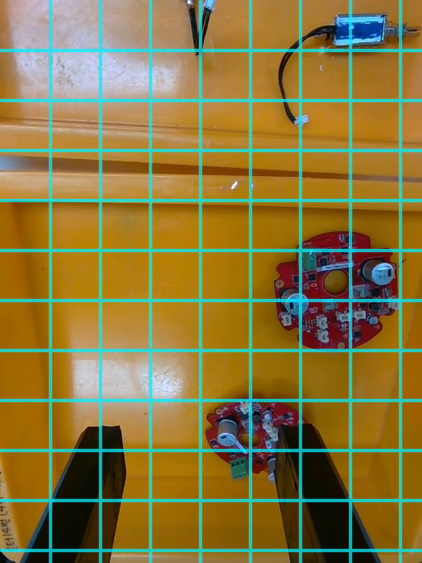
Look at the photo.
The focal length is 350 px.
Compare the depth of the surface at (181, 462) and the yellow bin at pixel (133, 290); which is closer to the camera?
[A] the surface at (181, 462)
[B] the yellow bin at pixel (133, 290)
[B] the yellow bin at pixel (133, 290)
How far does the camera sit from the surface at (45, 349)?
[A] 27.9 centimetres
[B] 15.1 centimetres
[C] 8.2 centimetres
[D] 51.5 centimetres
[A] 27.9 centimetres
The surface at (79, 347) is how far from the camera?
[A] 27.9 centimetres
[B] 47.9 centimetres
[A] 27.9 centimetres
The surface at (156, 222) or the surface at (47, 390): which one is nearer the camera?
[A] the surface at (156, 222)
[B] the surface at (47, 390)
[A] the surface at (156, 222)
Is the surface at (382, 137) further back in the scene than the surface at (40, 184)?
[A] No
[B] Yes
[B] Yes
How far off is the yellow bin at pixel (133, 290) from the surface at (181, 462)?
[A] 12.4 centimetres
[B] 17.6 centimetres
[B] 17.6 centimetres
